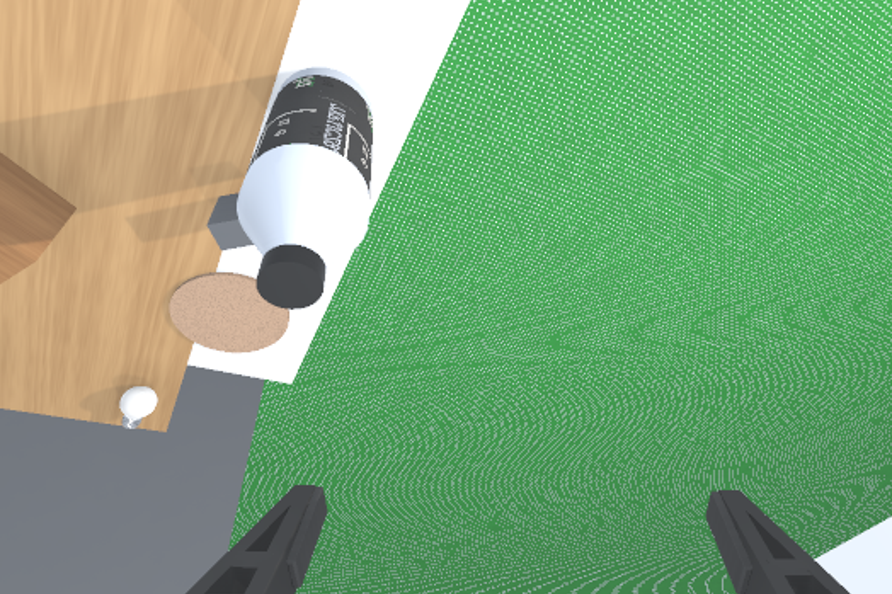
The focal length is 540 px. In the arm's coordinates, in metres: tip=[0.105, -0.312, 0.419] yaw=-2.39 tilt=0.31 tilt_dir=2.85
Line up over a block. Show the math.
Block: pixel (227, 223)
Spot straight below the gripper: (429, 30)
Offset right in the picture ≈ -0.160 m
Offset up in the picture ≈ -0.115 m
Picture right, in the arm's axes = (cos(yaw), sin(yaw)) = (cos(-2.39), sin(-2.39)) = (-0.731, -0.683)
Picture up, in the arm's axes = (-sin(yaw), cos(yaw)) = (0.683, -0.731)
Move = offset right × picture right + offset up × picture up = -0.160 × (-0.731, -0.683) + (-0.115) × (0.683, -0.731) = (0.038, 0.193) m
Target = tip + move = (0.105, -0.312) + (0.038, 0.193) = (0.143, -0.119) m
Distance to move = √(0.038² + 0.193²) = 0.197 m
Already lined up (within 0.02 m)? 0.197 ≥ 0.02, so no
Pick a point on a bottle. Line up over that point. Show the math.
Bottle: pixel (308, 184)
Spot straight below the gripper: (429, 30)
Offset right in the picture ≈ -0.070 m
Offset up in the picture ≈ -0.029 m
Picture right, in the arm's axes = (cos(yaw), sin(yaw)) = (cos(-2.39), sin(-2.39)) = (-0.731, -0.683)
Picture up, in the arm's axes = (-sin(yaw), cos(yaw)) = (0.683, -0.731)
Move = offset right × picture right + offset up × picture up = -0.070 × (-0.731, -0.683) + (-0.029) × (0.683, -0.731) = (0.031, 0.069) m
Target = tip + move = (0.105, -0.312) + (0.031, 0.069) = (0.136, -0.243) m
Distance to move = √(0.031² + 0.069²) = 0.076 m
Already lined up (within 0.02 m)? 0.076 ≥ 0.02, so no
